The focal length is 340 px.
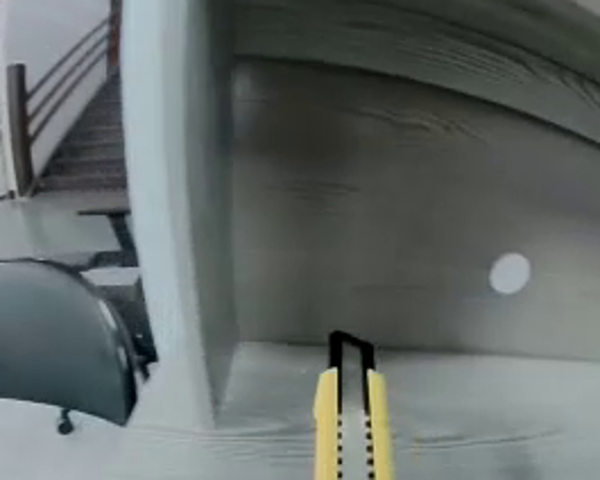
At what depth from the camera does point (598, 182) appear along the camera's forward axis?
12.11 inches

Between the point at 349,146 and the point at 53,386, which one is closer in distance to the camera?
the point at 349,146

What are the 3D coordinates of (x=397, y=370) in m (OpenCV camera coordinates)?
(0.110, 0.145, 0.357)

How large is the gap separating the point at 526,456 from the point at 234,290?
0.344 m

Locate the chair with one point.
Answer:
[7, 365]

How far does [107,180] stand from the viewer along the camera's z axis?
3646 mm

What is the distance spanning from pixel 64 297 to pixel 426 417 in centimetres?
45.2

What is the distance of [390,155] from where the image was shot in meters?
0.319

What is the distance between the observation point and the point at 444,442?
257mm

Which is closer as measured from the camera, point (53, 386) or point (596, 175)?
point (596, 175)

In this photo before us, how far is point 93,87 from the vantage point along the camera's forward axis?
13.086 ft

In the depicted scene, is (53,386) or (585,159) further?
(53,386)

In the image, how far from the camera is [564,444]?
245 millimetres

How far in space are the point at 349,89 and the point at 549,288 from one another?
1.036ft

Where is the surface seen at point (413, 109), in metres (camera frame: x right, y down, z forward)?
(0.096, -0.121, 0.305)

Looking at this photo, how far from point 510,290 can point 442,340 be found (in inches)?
4.01

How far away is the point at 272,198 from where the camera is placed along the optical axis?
33.5 centimetres

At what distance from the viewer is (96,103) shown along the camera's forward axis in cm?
389.1
